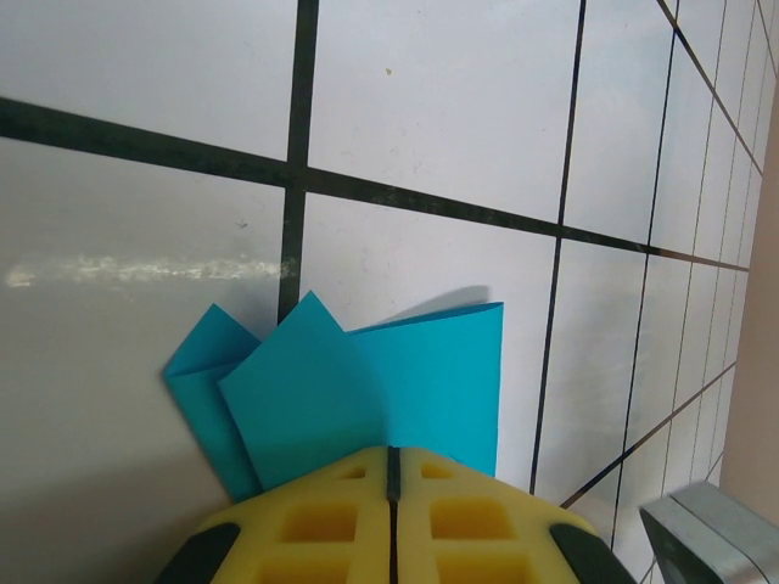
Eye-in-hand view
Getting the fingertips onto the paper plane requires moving one centimetre to the left, two centimetres up and zero centimetres back.
